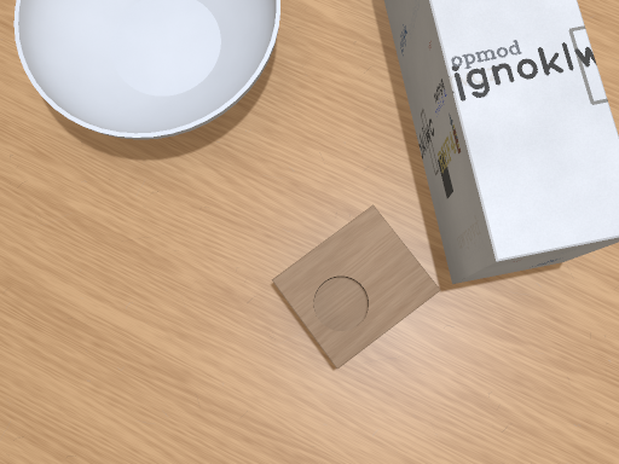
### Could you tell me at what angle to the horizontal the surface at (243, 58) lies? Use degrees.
37°.

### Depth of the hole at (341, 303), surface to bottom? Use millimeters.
6 mm.

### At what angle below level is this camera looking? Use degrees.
79°.

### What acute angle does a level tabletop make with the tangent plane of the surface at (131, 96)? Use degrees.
30°.

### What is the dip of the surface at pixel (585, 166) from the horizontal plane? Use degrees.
0°.

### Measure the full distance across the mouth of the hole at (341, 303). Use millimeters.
30 mm.

